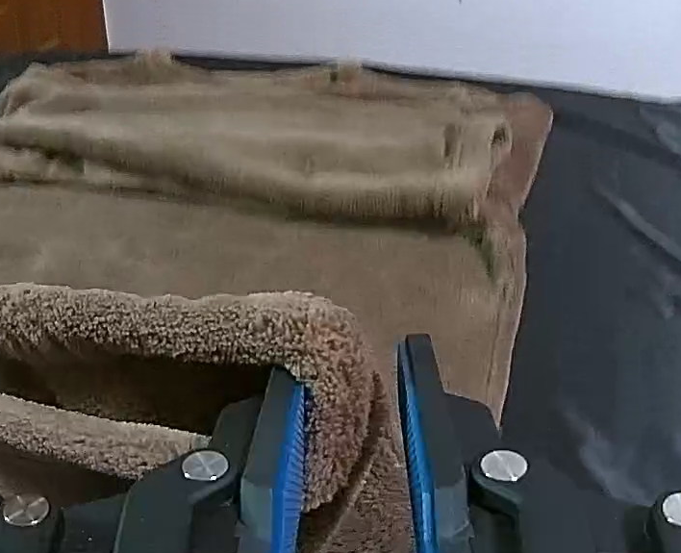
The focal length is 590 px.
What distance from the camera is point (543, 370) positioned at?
0.281 meters

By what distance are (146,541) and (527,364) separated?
248 millimetres

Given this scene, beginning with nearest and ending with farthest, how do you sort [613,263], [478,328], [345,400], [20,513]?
[20,513]
[345,400]
[478,328]
[613,263]

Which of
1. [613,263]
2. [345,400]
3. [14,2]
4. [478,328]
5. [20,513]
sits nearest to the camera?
[20,513]

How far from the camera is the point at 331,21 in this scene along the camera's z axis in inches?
61.66

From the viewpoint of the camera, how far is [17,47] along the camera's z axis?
143.4 cm

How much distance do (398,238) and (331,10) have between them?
4.617 feet

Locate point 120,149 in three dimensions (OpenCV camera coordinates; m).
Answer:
(-0.146, -0.081, 0.370)

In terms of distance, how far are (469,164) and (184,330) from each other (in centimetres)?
27.8

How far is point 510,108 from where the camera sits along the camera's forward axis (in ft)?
1.560

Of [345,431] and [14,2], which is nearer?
[345,431]

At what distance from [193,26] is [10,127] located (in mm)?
1468

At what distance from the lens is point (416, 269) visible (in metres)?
0.316

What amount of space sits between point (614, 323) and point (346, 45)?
4.819ft

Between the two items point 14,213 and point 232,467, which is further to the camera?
point 14,213

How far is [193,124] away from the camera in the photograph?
15.90 inches

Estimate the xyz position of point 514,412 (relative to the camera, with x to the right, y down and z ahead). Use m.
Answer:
(0.078, 0.063, 0.260)

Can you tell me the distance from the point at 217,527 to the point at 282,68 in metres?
0.577

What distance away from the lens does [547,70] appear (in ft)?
4.888

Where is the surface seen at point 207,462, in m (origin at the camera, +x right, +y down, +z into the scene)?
(-0.019, 0.027, 0.082)

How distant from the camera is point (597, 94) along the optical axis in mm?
562

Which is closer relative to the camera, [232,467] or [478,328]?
[232,467]

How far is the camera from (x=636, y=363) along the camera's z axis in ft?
0.924
